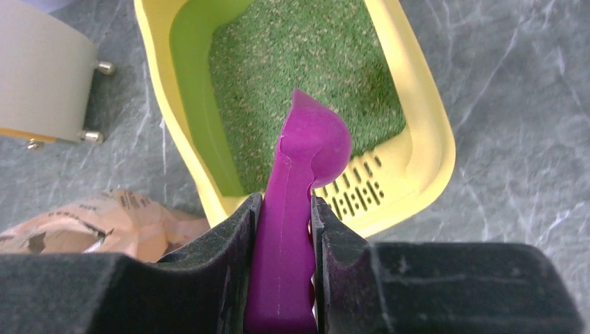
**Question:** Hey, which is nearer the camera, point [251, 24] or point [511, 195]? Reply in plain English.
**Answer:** Closer: point [511, 195]

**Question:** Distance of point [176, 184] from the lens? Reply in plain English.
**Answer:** Point [176, 184] sits about 18.8 inches away.

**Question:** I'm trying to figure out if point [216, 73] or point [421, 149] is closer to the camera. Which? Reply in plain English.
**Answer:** I'd say point [421, 149].

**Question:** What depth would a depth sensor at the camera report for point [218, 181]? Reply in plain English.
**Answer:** Its depth is about 13.8 inches.

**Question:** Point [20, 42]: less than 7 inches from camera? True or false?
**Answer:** false

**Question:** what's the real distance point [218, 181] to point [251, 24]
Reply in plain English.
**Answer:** Just about 9.2 inches.

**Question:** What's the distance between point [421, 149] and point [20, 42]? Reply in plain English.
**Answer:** About 19.8 inches.

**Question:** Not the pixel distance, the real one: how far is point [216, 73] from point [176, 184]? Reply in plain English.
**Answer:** Best guess: 7.3 inches.

